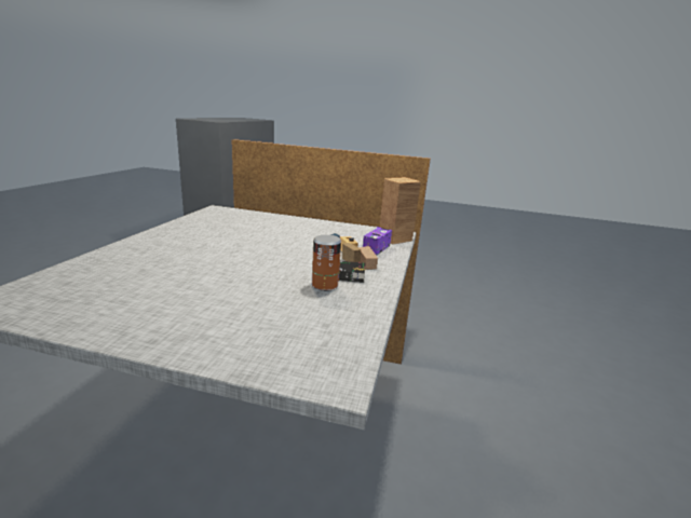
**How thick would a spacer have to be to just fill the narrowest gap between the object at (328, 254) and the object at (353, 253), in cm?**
Around 12 centimeters

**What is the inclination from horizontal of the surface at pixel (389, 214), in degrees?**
Around 90 degrees

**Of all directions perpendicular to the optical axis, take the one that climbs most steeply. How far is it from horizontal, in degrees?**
Around 69 degrees

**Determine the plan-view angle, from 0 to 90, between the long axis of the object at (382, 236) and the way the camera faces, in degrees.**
Around 26 degrees

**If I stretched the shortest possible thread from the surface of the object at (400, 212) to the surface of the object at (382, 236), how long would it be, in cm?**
Around 2 centimeters

